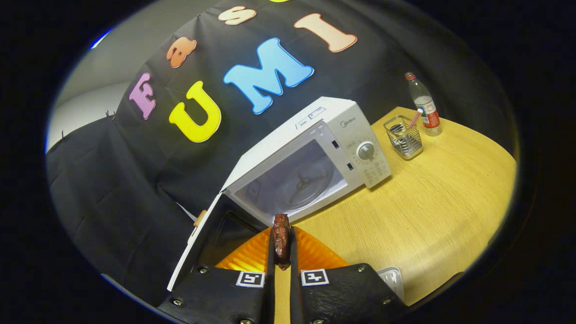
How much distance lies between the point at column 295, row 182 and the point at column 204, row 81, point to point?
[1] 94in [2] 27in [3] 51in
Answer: 2
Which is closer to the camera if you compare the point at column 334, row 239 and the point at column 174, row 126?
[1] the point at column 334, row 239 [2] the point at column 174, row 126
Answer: 1
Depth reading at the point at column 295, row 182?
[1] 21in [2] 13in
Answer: 1
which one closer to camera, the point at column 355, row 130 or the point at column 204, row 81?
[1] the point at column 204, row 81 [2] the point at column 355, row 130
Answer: 2
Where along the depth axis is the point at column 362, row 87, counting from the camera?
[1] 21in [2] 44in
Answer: 1
